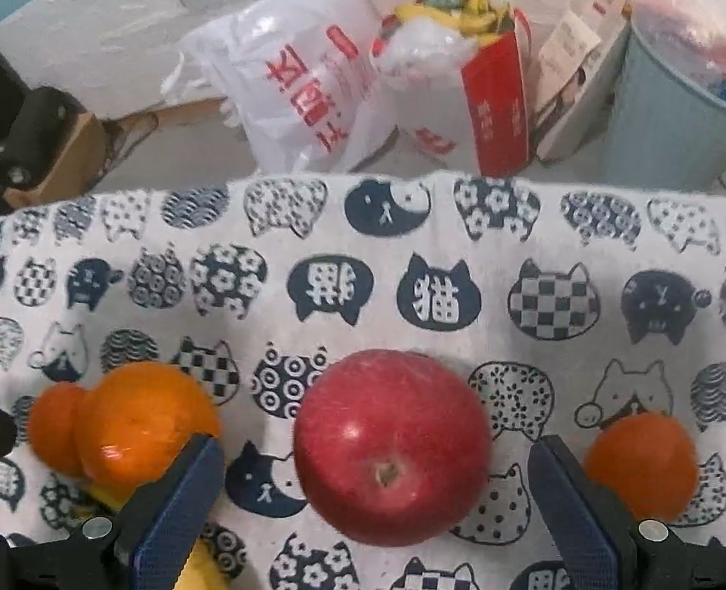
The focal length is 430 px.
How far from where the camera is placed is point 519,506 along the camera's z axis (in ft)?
0.516

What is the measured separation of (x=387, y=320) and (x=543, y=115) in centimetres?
53.4

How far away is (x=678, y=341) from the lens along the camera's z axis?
0.156 meters

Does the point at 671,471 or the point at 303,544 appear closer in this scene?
the point at 671,471

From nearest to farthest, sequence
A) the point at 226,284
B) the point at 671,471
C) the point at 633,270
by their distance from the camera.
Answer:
the point at 671,471 < the point at 633,270 < the point at 226,284

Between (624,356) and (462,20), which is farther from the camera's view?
(462,20)

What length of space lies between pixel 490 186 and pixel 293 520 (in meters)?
0.173

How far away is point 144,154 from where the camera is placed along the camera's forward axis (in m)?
0.810

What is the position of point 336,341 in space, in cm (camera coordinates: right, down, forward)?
(-1.2, 2.0, 19.0)

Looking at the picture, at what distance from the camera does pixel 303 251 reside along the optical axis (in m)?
0.200

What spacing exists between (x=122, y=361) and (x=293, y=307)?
0.334ft

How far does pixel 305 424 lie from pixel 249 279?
90mm

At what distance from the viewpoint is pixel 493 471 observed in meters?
0.164

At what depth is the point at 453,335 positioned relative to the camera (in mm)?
183

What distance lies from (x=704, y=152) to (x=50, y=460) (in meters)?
0.702

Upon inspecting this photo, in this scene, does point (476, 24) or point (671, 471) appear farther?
point (476, 24)

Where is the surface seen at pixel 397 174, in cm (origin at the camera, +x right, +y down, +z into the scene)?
(5.5, -19.4, 67.6)

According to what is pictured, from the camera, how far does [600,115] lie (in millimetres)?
562

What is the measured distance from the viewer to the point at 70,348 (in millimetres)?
210

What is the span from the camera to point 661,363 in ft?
0.522

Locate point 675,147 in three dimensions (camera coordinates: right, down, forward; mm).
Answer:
(409, -205, 440)

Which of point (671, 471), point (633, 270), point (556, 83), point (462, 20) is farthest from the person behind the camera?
point (556, 83)

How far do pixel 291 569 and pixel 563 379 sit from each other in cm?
14.7
